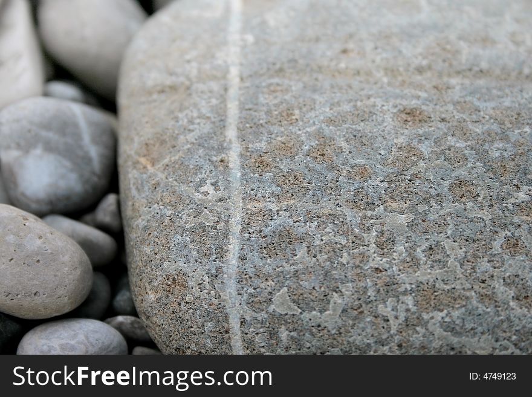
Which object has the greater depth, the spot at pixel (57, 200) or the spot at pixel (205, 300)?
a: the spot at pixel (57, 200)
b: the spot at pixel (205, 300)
a
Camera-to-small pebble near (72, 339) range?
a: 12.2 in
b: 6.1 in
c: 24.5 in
a
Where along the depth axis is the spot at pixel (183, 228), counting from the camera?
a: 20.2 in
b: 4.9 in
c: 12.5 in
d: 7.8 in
c
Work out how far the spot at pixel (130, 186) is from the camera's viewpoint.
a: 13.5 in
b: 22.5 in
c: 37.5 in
a
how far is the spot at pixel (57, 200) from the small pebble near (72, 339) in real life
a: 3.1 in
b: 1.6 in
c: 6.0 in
a
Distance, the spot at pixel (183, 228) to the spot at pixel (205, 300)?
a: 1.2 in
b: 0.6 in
a
